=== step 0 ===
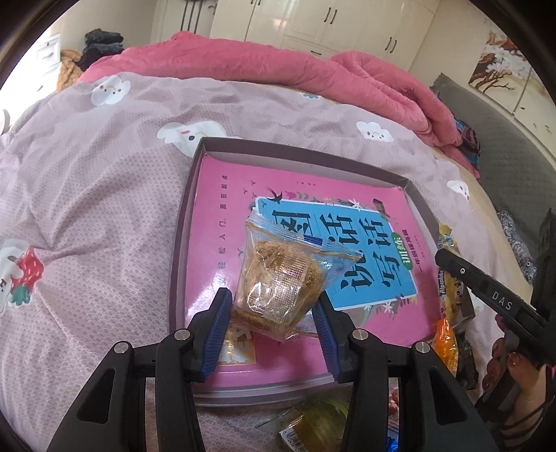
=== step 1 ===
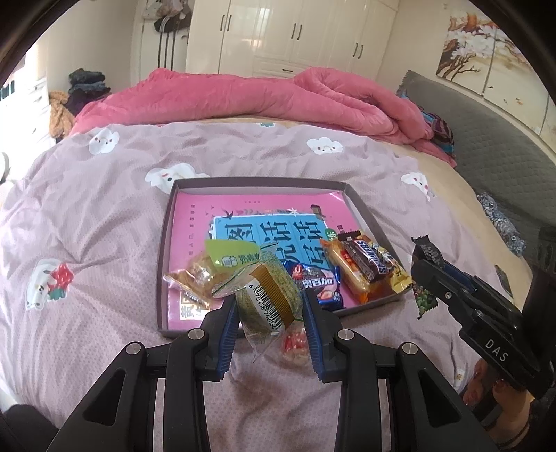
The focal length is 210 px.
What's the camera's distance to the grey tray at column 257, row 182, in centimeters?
33.6 cm
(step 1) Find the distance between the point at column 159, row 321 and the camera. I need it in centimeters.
16.5 cm
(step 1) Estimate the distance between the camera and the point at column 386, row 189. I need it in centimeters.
42.0 cm
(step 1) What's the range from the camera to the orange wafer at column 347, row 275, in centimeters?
24.7 cm
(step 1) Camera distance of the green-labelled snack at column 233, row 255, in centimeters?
21.3 cm
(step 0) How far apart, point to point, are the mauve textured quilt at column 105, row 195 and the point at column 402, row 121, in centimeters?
87.5 cm
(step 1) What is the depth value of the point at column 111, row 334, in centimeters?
15.3 cm
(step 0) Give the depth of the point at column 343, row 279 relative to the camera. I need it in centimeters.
17.6 cm
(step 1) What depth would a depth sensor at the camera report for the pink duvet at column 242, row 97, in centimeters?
59.4 cm
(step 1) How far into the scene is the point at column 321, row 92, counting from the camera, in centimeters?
79.4 cm
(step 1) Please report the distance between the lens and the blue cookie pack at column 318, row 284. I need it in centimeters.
22.2 cm
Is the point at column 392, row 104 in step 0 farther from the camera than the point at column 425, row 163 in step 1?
Nope
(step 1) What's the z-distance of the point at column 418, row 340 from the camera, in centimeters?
21.0 cm
